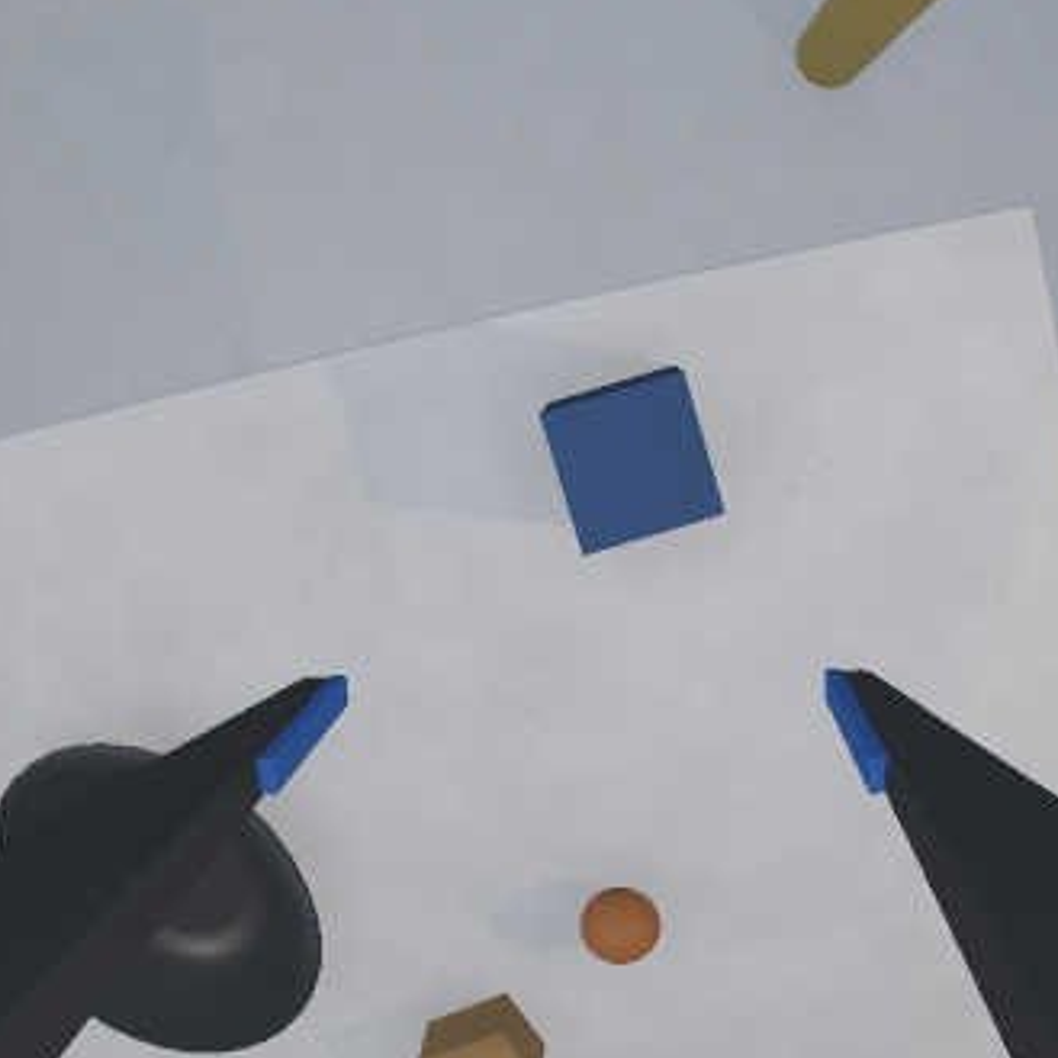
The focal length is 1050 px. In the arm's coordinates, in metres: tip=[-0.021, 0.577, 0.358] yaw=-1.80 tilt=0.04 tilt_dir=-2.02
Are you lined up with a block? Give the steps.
Block: pixel (631, 458)
Where the gripper would land: (599, 445)
Offset right in the picture ≈ 0.014 m
Offset up in the picture ≈ -0.005 m
Picture right, in the arm's axes = (cos(yaw), sin(yaw)) = (cos(-1.80), sin(-1.80)) = (-0.227, -0.974)
Picture up, in the arm's axes = (-sin(yaw), cos(yaw)) = (0.974, -0.227)
Move = offset right × picture right + offset up × picture up = 0.014 × (-0.227, -0.974) + (-0.005) × (0.974, -0.227) = (-0.008, -0.013) m
Goal = tip + move = (-0.021, 0.577) + (-0.008, -0.013) = (-0.029, 0.564) m
Length of the move = √((-0.008)² + (-0.013)²) = 0.015 m
Lined up (within 0.02 m)? 0.015 < 0.02, so yes
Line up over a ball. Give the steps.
Ball: pixel (619, 924)
Where the gripper would land: (599, 445)
Offset right in the picture ≈ 0.001 m
Offset up in the picture ≈ -0.233 m
Picture right, in the arm's axes = (cos(yaw), sin(yaw)) = (cos(-1.80), sin(-1.80)) = (-0.227, -0.974)
Picture up, in the arm's axes = (-sin(yaw), cos(yaw)) = (0.974, -0.227)
Move = offset right × picture right + offset up × picture up = 0.001 × (-0.227, -0.974) + (-0.233) × (0.974, -0.227) = (-0.227, 0.052) m
Goal = tip + move = (-0.021, 0.577) + (-0.227, 0.052) = (-0.248, 0.629) m
Length of the move = √((-0.227)² + 0.052²) = 0.233 m
Already lined up (within 0.02 m)? 0.233 ≥ 0.02, so no
